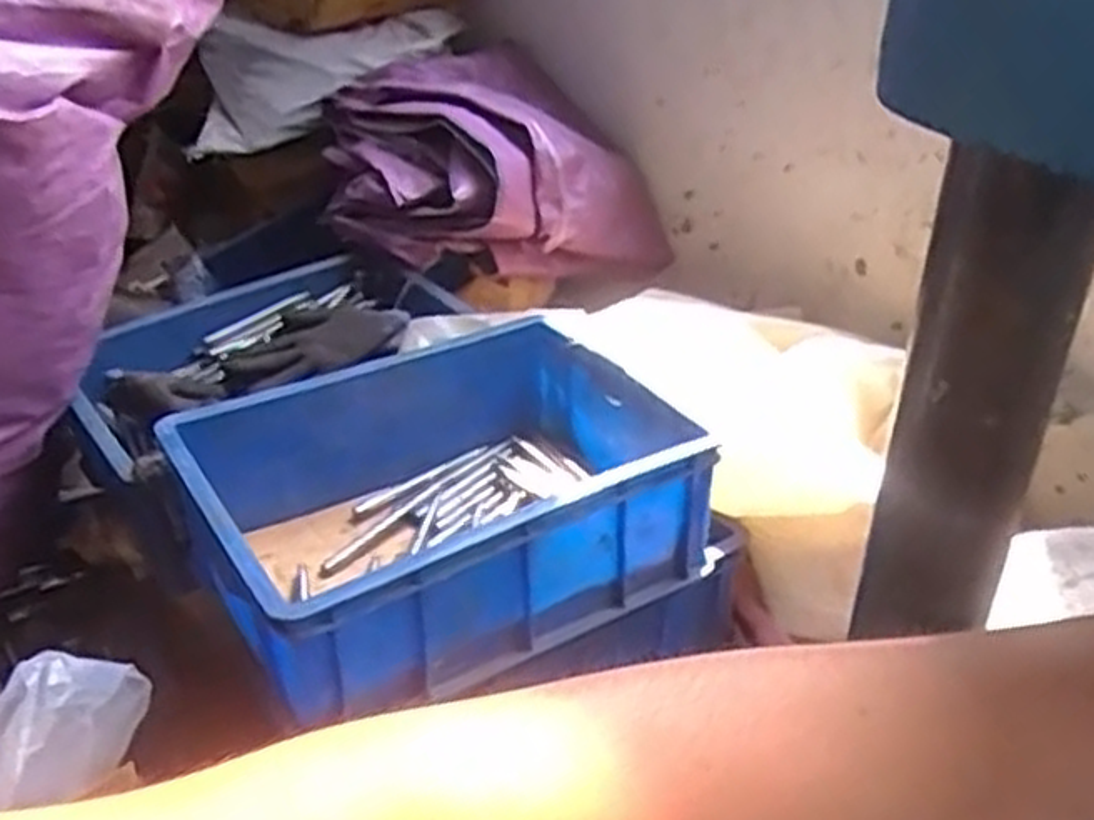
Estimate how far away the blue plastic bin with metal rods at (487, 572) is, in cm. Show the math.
Edge pixels: (212, 587), (718, 448)
Real size ≈ 45.4 cm
Size in pixels = sqrt((718 - 212)^2 + (587 - 448)^2) = 525 px
Focal length ≈ 1100 px
Distance = focal length * real size / size in pixels = 1100 * 45.4 / 525 = 95.1 cm
